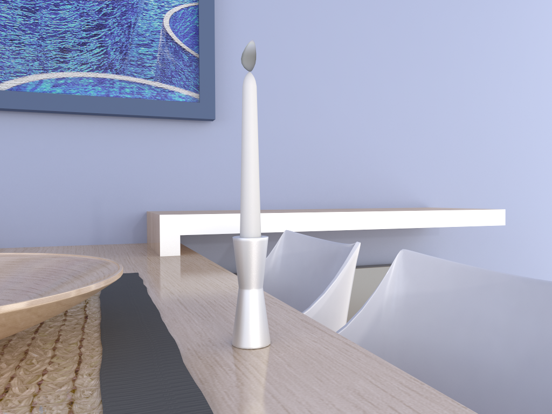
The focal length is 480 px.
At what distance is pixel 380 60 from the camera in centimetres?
217

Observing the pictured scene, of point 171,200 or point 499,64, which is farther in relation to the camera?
point 499,64

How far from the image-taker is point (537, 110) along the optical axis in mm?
2488

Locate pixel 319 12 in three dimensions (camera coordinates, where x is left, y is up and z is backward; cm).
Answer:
(-19, 84, -206)

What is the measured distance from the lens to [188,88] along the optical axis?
1.81 metres

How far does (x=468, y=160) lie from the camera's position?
2.34 meters

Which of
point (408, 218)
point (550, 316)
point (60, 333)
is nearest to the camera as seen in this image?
point (60, 333)

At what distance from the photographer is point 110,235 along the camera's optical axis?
179 centimetres

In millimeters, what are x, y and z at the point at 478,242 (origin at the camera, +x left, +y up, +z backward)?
(-1007, -178, -2371)

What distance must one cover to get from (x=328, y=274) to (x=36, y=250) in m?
0.98

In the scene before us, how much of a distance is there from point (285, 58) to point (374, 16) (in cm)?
49

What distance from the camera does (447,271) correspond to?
80 cm

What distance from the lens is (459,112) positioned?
232 cm

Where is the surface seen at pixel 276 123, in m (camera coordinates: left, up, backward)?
(0.00, 0.35, -2.00)

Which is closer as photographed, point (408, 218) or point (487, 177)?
point (408, 218)

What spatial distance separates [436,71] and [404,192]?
1.97 feet

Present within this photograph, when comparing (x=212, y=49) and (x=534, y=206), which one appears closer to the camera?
(x=212, y=49)

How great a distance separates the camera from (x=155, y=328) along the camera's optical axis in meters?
0.60

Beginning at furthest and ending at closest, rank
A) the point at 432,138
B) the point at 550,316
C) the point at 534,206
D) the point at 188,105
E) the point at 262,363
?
1. the point at 534,206
2. the point at 432,138
3. the point at 188,105
4. the point at 550,316
5. the point at 262,363

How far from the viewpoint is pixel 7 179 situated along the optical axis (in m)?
1.67

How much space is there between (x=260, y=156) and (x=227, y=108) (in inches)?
9.2

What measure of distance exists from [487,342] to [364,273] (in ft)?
4.43

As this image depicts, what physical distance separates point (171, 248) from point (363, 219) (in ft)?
2.12
